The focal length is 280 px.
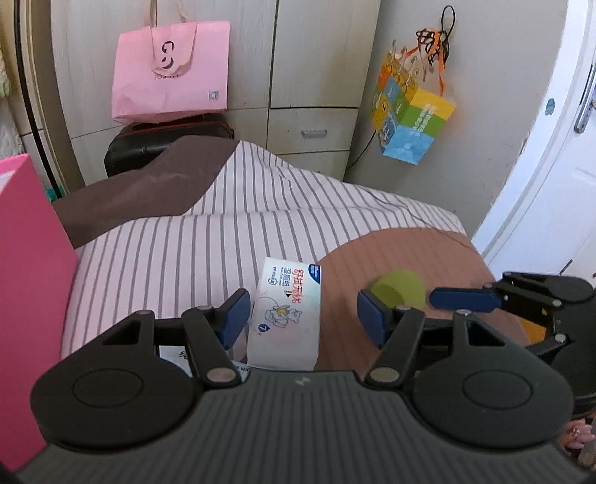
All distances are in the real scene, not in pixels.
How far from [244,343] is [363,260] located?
0.123 metres

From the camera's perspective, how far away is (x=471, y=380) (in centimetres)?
5.1

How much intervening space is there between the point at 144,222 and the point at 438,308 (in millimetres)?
271

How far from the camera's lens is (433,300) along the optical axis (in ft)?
0.654

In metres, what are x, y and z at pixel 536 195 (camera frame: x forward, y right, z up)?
(0.469, 0.547, 0.079)

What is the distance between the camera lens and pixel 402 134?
580 millimetres

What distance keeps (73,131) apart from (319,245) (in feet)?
2.976

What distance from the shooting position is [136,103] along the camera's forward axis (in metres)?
0.558

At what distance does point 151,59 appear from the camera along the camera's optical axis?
532 millimetres

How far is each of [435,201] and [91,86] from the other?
1034mm

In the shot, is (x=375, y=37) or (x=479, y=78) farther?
(x=375, y=37)

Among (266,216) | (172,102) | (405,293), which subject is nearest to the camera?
(405,293)

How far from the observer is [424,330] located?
8.5 cm

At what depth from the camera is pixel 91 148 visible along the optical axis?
702 millimetres

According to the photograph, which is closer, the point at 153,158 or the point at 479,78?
the point at 479,78

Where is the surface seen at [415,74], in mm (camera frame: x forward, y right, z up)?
(521, 260, 353)

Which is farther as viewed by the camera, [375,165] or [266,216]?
[375,165]

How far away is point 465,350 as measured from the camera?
0.063m

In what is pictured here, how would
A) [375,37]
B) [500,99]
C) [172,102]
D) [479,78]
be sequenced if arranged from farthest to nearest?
[375,37] > [172,102] > [479,78] > [500,99]

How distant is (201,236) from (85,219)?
0.461 ft

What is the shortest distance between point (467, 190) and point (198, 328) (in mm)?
619

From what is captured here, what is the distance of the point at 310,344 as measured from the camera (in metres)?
0.156

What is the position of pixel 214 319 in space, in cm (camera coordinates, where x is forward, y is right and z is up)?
(10.4, -3.5, -3.6)
